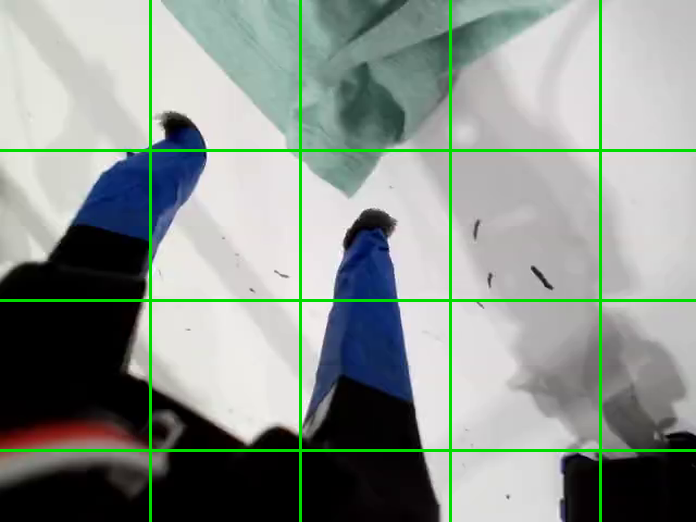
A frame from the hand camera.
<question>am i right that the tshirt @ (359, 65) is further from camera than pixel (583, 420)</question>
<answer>no</answer>
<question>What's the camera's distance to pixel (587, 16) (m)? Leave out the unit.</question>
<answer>0.204</answer>
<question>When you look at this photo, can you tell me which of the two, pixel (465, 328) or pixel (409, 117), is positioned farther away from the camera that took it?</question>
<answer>pixel (465, 328)</answer>
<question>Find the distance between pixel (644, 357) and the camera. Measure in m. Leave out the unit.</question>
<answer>0.262</answer>
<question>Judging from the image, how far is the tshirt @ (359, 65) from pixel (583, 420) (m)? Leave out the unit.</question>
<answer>0.223</answer>
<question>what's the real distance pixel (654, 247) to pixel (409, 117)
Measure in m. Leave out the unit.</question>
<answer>0.123</answer>
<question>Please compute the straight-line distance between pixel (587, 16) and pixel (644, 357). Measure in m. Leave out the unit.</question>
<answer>0.160</answer>
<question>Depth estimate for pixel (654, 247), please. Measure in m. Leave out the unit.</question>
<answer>0.235</answer>
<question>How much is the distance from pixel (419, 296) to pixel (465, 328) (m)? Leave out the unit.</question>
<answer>0.032</answer>
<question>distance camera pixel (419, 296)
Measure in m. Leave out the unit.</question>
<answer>0.303</answer>
